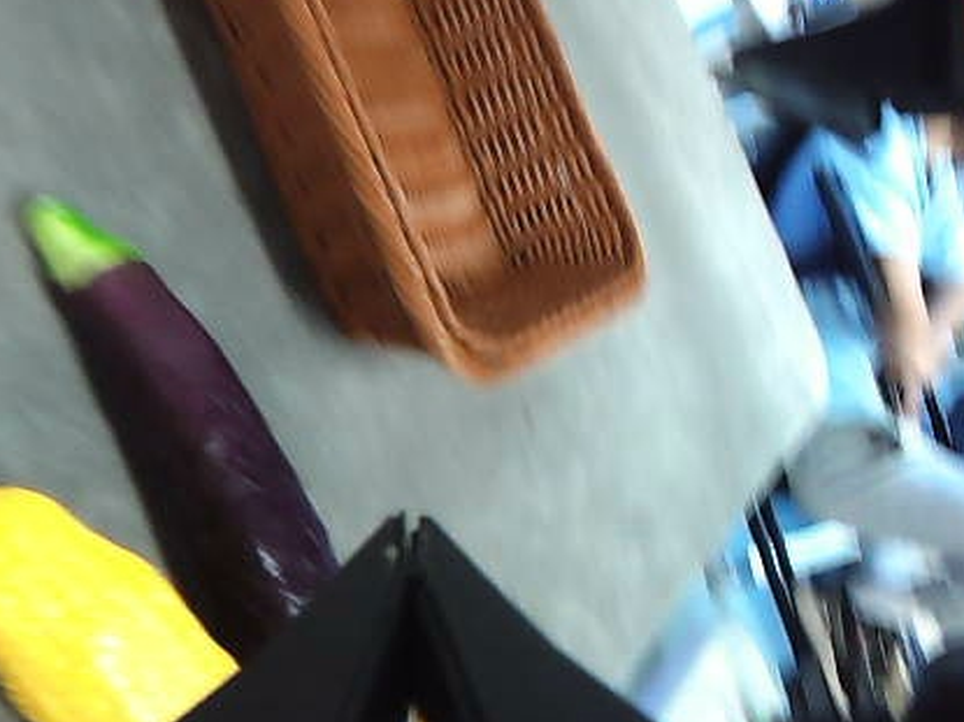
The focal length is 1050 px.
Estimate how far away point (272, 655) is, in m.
0.094
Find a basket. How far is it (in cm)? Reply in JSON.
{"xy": [461, 217], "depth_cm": 47.5}
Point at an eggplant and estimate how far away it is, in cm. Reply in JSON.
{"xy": [238, 525], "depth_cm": 28.4}
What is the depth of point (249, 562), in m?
0.283
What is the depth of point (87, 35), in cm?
34.5
